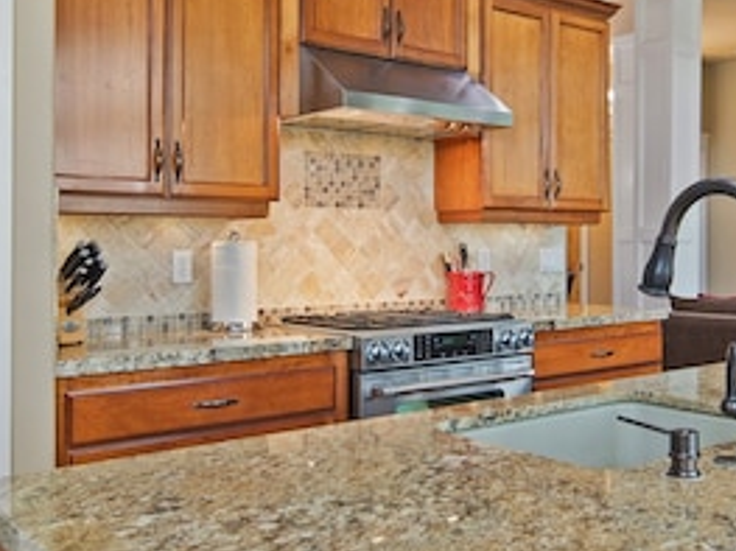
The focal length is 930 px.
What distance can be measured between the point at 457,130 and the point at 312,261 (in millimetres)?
794

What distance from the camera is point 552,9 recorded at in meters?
4.00

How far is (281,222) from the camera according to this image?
3516mm

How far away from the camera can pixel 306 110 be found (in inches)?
126

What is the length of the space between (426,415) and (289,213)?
2019 mm

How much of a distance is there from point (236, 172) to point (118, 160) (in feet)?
1.27

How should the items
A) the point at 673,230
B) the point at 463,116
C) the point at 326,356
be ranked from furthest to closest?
the point at 463,116, the point at 326,356, the point at 673,230

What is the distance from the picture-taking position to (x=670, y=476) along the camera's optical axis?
1.17 metres

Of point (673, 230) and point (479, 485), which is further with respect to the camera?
point (673, 230)

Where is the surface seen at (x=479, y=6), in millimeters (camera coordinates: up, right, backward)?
(1096, 463, -3739)

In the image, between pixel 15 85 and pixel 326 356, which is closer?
pixel 15 85

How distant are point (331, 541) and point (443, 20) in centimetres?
293

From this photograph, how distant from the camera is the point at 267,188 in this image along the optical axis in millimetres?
3127

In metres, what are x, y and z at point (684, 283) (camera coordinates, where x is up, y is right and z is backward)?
(-0.05, 2.07, -5.92)

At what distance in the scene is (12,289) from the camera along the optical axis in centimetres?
239

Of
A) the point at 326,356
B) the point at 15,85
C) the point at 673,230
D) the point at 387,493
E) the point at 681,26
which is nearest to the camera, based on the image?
the point at 387,493

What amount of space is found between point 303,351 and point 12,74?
3.53 ft

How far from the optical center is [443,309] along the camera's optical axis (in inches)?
152

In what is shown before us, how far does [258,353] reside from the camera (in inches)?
107

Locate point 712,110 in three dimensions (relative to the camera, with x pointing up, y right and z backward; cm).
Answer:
(195, 407, -1058)

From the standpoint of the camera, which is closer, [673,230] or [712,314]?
[673,230]

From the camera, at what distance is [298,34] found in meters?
3.20

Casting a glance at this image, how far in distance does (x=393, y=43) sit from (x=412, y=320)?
1.03 metres
